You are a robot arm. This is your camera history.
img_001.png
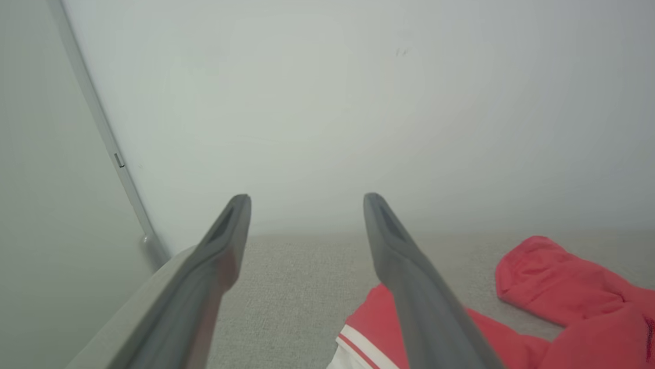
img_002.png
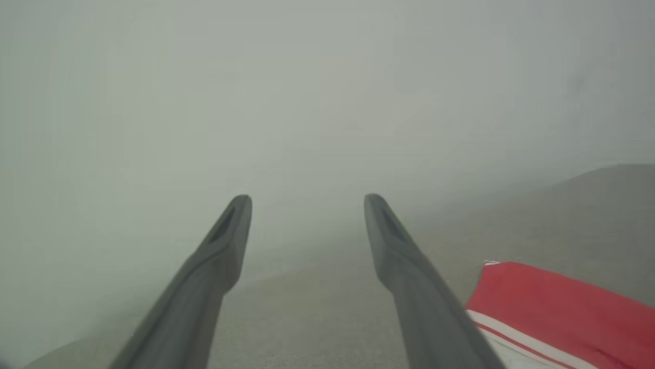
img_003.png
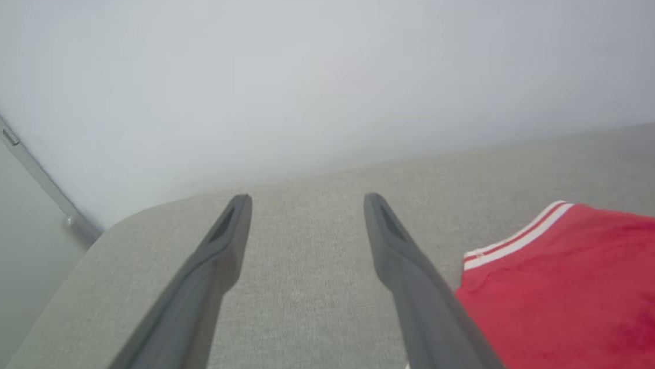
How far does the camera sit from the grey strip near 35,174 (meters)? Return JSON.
{"answer_m": 0.557}
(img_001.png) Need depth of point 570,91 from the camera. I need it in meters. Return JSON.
{"answer_m": 0.478}
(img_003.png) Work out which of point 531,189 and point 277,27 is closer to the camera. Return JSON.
{"answer": "point 531,189"}
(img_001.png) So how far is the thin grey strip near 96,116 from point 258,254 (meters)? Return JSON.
{"answer_m": 0.492}
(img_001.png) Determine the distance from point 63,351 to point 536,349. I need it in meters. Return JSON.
{"answer_m": 0.761}
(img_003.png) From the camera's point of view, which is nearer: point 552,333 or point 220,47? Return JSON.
{"answer": "point 552,333"}
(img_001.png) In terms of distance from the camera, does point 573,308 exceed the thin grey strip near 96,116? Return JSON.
{"answer": false}
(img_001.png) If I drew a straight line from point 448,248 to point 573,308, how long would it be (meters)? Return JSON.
{"answer_m": 0.137}
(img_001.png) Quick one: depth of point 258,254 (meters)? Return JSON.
{"answer_m": 0.424}
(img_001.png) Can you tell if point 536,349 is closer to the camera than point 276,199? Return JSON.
{"answer": true}
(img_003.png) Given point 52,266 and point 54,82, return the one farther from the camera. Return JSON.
{"answer": "point 52,266"}
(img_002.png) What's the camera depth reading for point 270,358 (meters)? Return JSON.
{"answer_m": 0.286}
